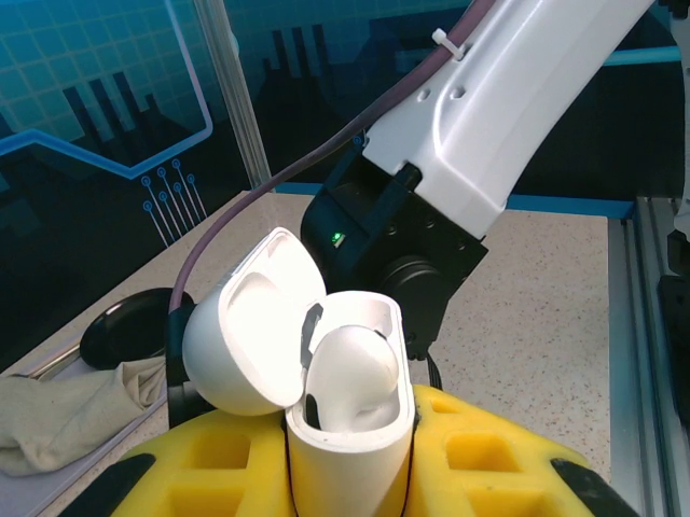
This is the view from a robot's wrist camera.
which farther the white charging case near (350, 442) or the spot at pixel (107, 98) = the spot at pixel (107, 98)
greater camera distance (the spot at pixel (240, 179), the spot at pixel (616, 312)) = the spot at pixel (240, 179)
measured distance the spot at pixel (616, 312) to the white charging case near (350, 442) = 20.7 inches
